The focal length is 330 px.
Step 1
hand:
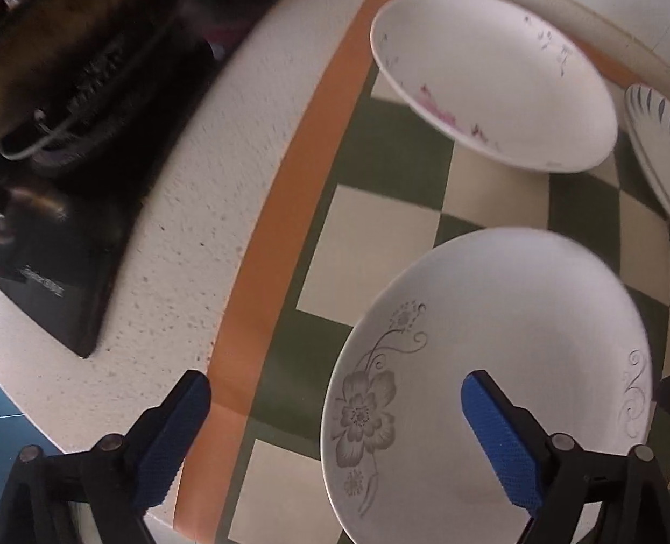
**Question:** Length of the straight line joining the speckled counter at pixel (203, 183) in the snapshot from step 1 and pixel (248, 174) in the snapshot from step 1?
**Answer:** About 4.2 centimetres

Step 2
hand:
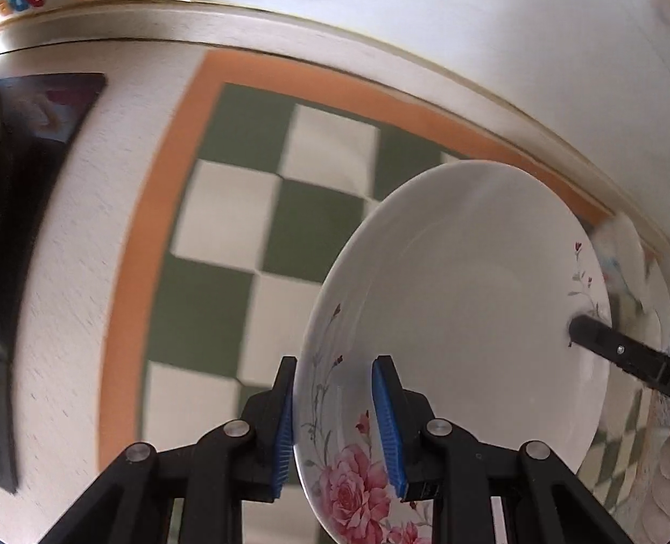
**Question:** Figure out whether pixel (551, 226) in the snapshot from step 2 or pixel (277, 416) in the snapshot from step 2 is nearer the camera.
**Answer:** Pixel (277, 416) in the snapshot from step 2

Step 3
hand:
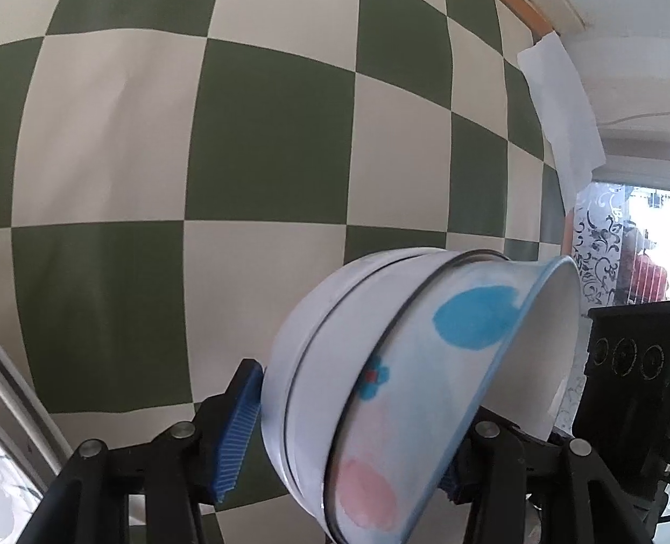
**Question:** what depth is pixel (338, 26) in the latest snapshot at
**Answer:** About 14.3 centimetres

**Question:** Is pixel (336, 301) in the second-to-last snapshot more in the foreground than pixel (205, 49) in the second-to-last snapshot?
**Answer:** Yep

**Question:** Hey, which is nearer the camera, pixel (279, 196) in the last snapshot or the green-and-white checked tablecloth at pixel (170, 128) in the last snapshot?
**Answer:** The green-and-white checked tablecloth at pixel (170, 128) in the last snapshot

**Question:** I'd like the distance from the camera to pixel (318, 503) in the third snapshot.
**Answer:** About 7.6 centimetres

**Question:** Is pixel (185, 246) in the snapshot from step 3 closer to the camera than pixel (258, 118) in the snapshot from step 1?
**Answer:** Yep

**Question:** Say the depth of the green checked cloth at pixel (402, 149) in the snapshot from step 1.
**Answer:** About 25.5 centimetres

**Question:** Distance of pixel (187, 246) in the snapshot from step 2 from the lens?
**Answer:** About 23.8 centimetres

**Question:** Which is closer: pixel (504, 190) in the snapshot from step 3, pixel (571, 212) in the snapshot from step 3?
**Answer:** Pixel (504, 190) in the snapshot from step 3

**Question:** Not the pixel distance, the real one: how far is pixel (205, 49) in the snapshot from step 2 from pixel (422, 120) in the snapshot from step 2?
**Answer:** About 25.4 centimetres

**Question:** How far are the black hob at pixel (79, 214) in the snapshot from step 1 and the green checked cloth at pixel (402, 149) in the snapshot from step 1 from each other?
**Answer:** About 31.9 centimetres

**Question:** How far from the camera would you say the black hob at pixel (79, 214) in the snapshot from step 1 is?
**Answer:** About 25.8 centimetres

